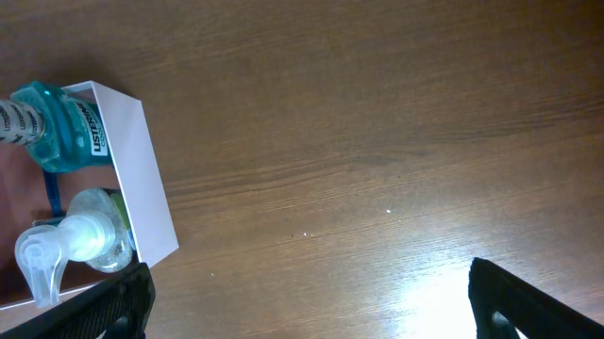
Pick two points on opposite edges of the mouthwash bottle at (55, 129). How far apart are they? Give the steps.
Actual size ≈ 7.4 cm
Endpoints: (55, 87), (55, 171)
Size in the image = 171 - 87 = 84 px
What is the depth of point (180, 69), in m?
0.380
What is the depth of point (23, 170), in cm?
37.9
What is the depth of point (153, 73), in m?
0.380
